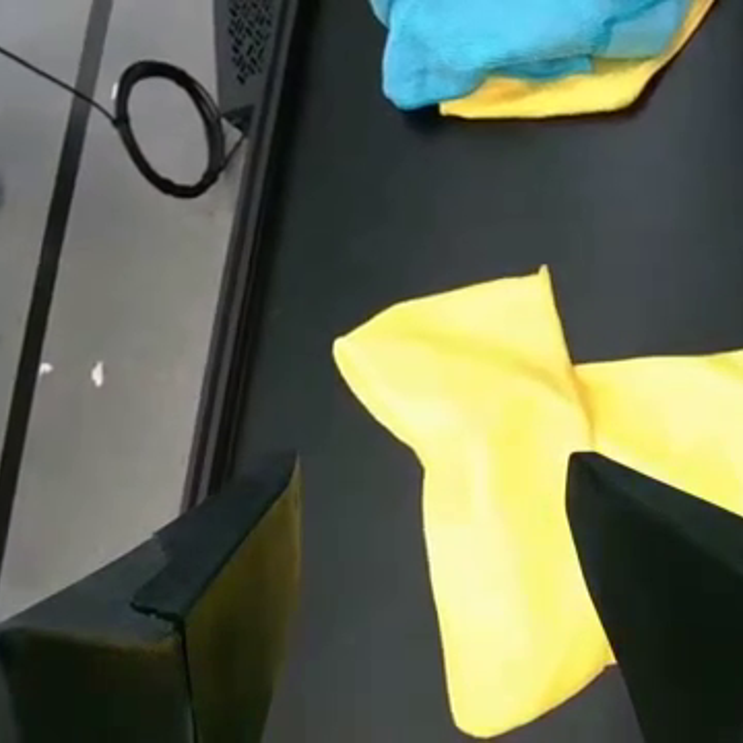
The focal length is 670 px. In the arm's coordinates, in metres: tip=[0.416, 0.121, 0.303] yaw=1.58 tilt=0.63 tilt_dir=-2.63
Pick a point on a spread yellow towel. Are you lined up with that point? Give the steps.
Spread yellow towel: at (537, 475)
Going straight down, the gripper lands at: (570, 505)
Gap right in the image ≈ -0.013 m
Gap up in the image ≈ 0.015 m
Image right, in the arm's axes = (cos(yaw), sin(yaw)) = (cos(1.58), sin(1.58)) = (-0.009, 1.000)
Image up, in the arm's axes = (-sin(yaw), cos(yaw)) = (-1.000, -0.009)
Move = gap right × image right + gap up × image up = -0.013 × (-0.009, 1.000) + 0.015 × (-1.000, -0.009) = (-0.015, -0.013) m
Goal = tip + move = (0.416, 0.121) + (-0.015, -0.013) = (0.401, 0.108) m
Distance to move = √((-0.015)² + (-0.013)²) = 0.01985 m
Lined up (within 0.02 m)? 0.01985 < 0.02, so yes
